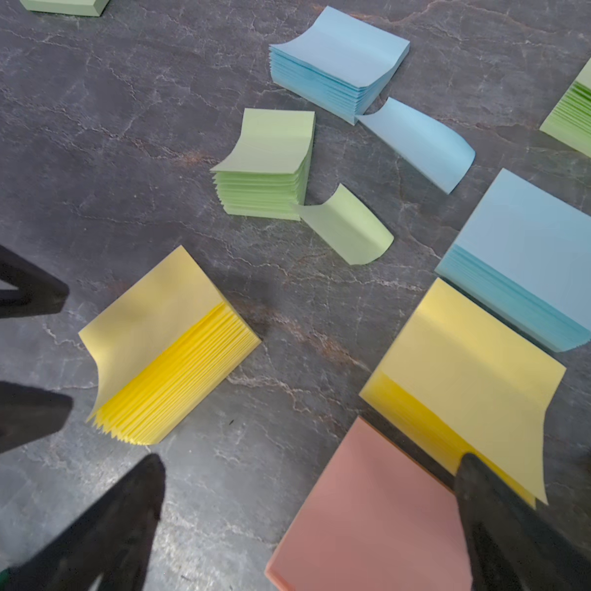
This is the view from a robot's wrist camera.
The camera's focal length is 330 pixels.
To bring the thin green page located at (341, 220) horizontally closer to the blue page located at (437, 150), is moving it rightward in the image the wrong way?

No

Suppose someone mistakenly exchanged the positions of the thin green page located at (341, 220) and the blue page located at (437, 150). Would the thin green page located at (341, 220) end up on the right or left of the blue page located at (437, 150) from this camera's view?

Right

